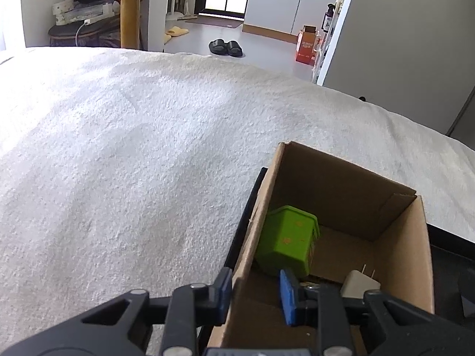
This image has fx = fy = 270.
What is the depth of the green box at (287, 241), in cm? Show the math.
Real size: about 5.9 cm
Edge pixels: (280, 269), (296, 208)
Size in the image = sqrt((296 - 280)^2 + (269 - 208)^2) = 63 px
Distance = focal length * real size / size in the image = 270 * 5.9 / 63 = 25.3 cm
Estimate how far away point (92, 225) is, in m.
0.268
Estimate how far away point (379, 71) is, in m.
1.330
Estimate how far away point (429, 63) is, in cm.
118.9
